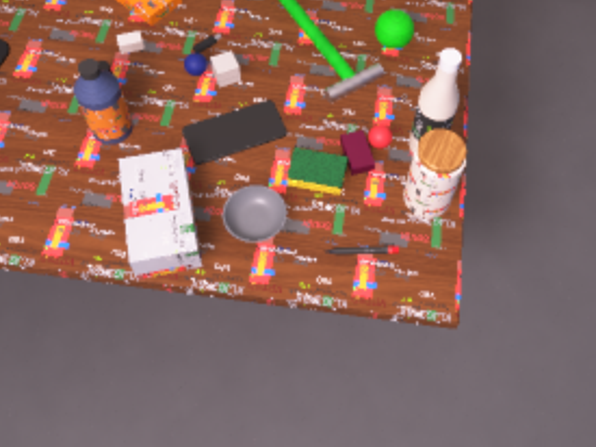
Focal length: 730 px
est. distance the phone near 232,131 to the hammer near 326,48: 23 cm
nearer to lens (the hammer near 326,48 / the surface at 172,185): the surface at 172,185
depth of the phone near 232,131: 120 cm
